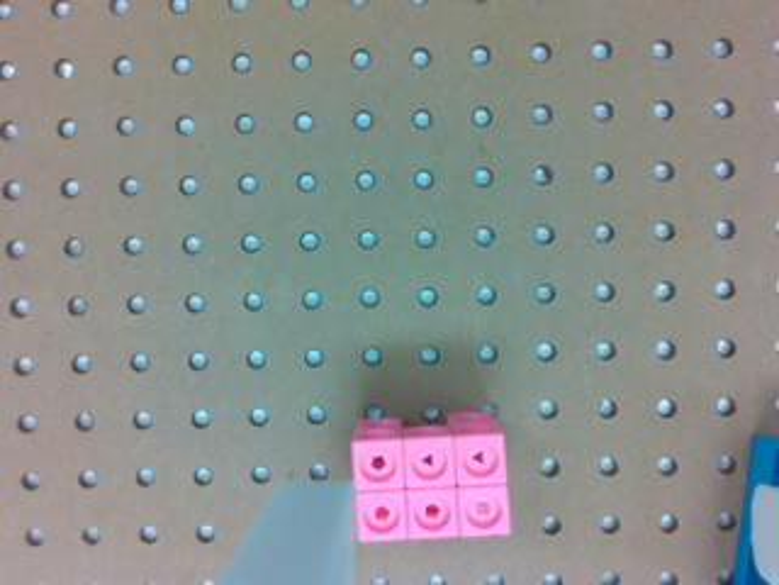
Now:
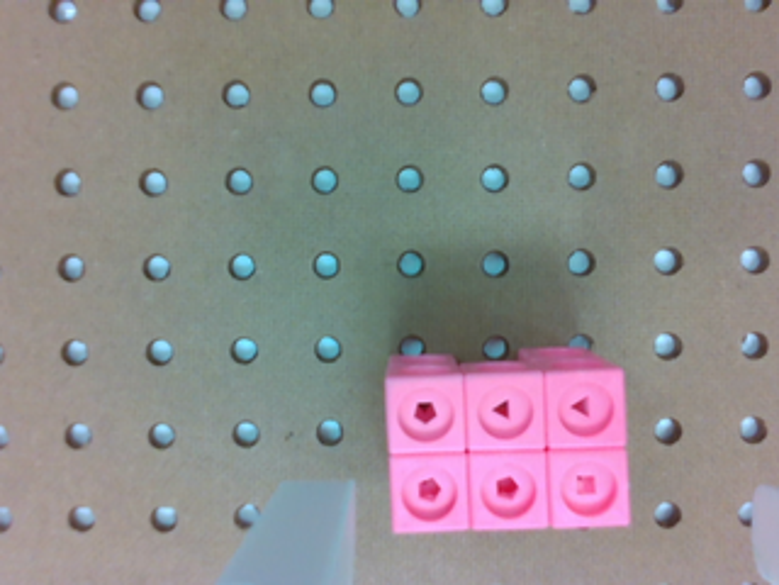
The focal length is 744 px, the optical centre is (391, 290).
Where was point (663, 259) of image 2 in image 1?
[544, 350]
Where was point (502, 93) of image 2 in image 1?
[431, 239]
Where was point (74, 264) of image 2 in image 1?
[141, 359]
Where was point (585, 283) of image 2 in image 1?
[491, 368]
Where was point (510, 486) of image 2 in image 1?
[434, 509]
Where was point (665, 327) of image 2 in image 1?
[546, 397]
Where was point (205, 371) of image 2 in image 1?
[232, 432]
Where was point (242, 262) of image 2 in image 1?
[256, 355]
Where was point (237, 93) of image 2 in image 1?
[251, 241]
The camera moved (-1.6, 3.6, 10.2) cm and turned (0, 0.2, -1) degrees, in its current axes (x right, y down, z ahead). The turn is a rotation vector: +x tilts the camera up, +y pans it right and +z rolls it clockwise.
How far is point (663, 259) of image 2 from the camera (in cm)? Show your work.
Match in image 1: (544, 350)
Lens distortion: small
Without the rotation = (544, 350) rotated by (0, -0.2, 1) degrees = (540, 353)
Disparity in x = 540 - 663 = -123 px
Pixels from centre = 540 - 391 = 149 px
Depth = (focal length * move right - pixels from centre * move ahead) / disparity = (744 * (-1.6) - 149 * 10.2) / (-123) = (-1190.4 - 1519.8) / (-123) = -2710.2 / (-123) = 22.0 cm
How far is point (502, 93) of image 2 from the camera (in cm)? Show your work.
Match in image 1: (431, 239)
Lens distortion: small
Without the rotation = (431, 239) rotated by (0, -0.2, 1) degrees = (429, 240)
Disparity in y = 240 - 93 = 147 px
Pixels from centre = 240 - 290 = -50 px
Depth = (focal length * move down - pixels from centre * move ahead) / disparity = (744 * 3.6 - (-50) * 10.2) / 147 = (2678.4 - (-510)) / 147 = 3188.4 / 147 = 21.7 cm
